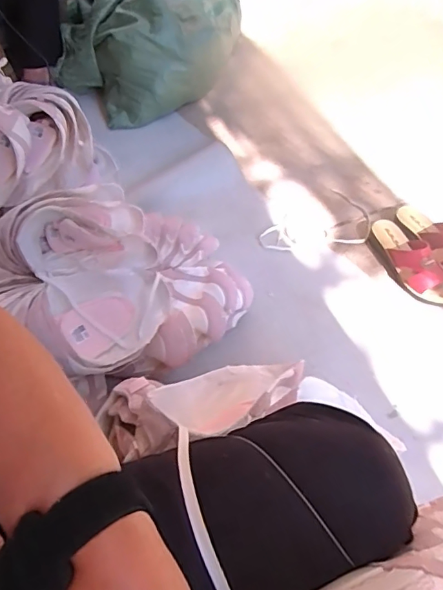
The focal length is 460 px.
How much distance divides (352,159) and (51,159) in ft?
2.40

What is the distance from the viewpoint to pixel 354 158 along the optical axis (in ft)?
3.77

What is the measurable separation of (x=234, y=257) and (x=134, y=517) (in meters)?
0.80

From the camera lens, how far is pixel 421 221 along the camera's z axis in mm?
1032

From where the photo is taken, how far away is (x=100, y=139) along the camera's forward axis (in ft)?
3.92

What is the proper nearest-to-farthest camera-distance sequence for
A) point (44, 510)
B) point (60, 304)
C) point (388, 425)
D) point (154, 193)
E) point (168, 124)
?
point (44, 510) < point (60, 304) < point (388, 425) < point (154, 193) < point (168, 124)

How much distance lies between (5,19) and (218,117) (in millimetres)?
631

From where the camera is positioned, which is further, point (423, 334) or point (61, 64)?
point (61, 64)

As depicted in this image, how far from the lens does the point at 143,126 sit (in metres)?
1.20

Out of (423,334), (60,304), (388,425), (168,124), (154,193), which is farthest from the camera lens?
(168,124)

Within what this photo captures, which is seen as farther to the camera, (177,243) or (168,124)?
(168,124)

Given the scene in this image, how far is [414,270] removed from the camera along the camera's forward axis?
3.061 ft

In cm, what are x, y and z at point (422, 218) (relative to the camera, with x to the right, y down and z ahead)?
(44.5, -17.4, 103.5)

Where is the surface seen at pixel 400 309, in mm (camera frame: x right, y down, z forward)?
(354, 24, 943)

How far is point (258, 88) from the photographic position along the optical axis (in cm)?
131.9

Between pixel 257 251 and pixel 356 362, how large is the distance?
302 millimetres

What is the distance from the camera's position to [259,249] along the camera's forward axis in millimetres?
1014

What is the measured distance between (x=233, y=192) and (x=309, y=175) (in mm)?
204

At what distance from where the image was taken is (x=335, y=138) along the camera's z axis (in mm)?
1198

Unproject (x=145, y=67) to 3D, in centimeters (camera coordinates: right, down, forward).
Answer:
(-18.9, -56.8, 107.5)

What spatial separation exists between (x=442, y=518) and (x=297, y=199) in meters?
0.82

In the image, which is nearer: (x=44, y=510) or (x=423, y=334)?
(x=44, y=510)

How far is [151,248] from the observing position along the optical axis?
72.4 centimetres
